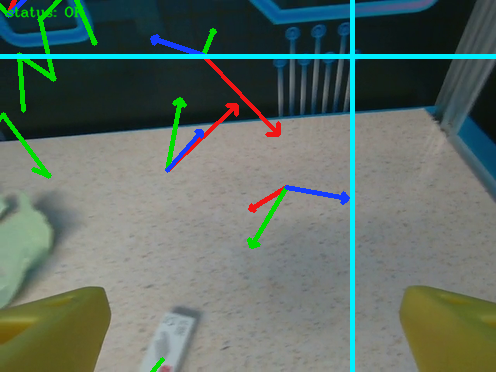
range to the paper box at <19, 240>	370mm
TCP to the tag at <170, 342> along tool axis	105mm
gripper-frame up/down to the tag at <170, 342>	down by 160mm
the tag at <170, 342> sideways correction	left by 69mm
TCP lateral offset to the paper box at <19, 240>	left by 285mm
